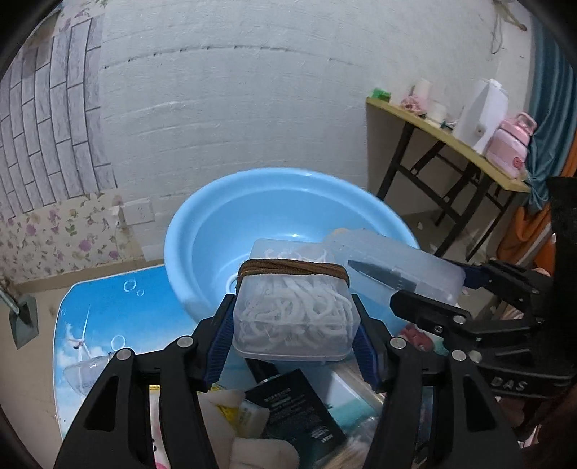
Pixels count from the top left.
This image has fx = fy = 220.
- Estimate how far the spot at (324, 91) lies from the spot at (146, 197) in the physical scene.
A. 689 mm B. 338 mm
- A
- Estimate how far the spot at (447, 282) lies from the spot at (298, 209) in the physical scene.
A. 404 mm B. 222 mm C. 122 mm
- B
- Estimate how far the spot at (368, 374) lies from the spot at (202, 130) in the physical scene.
A. 681 mm B. 1386 mm C. 972 mm D. 478 mm
- A
- how much deeper in the frame is the spot at (447, 282) than the spot at (368, 374)
A. 52 mm B. 102 mm
- A
- Is the spot at (324, 91) less than 300 mm from the camera?
A. No B. Yes
- A
- Report the depth value at the spot at (146, 197).
A. 1163 mm B. 624 mm
- B
- From the camera's viewpoint, is the spot at (298, 209) closer in than the spot at (202, 130)?
A. No B. Yes
- B
